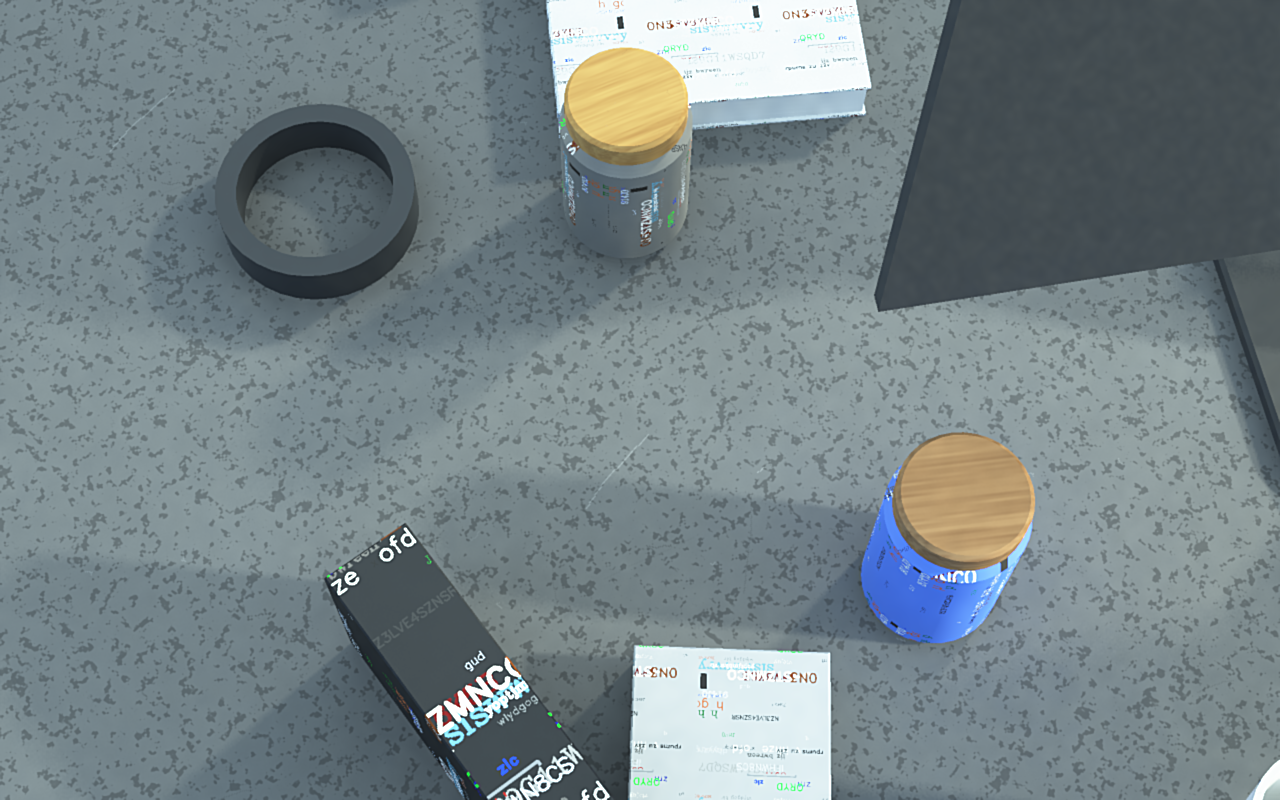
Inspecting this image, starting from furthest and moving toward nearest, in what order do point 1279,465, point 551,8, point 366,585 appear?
point 551,8 → point 1279,465 → point 366,585

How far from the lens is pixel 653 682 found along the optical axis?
829mm

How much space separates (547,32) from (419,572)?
341mm

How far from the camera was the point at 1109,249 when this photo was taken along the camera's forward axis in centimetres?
78.4

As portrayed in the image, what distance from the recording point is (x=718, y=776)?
81.2 centimetres

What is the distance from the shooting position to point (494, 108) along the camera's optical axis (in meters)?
0.980

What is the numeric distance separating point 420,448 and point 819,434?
7.38 inches

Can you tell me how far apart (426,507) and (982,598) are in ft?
0.845

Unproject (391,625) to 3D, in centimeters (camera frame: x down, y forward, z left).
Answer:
(9.1, 77.4, 10.0)

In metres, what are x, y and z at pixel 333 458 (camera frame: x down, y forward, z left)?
(0.027, 0.900, 0.143)

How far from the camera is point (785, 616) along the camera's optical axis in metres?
0.870

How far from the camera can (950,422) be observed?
35.83 inches

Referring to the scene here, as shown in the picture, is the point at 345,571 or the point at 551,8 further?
the point at 551,8

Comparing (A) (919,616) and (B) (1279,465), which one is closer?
(A) (919,616)

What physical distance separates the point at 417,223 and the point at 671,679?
0.889 ft

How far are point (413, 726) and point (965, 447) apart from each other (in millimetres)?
268

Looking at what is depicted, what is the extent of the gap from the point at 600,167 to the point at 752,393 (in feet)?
0.435

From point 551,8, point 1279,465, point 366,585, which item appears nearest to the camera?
point 366,585

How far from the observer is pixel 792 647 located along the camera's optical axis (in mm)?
864

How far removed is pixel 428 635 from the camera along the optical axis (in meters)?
0.773

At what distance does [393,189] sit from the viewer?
3.058ft

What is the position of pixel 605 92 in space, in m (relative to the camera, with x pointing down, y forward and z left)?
(-0.138, 0.865, 0.015)

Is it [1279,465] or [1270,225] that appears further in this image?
[1279,465]
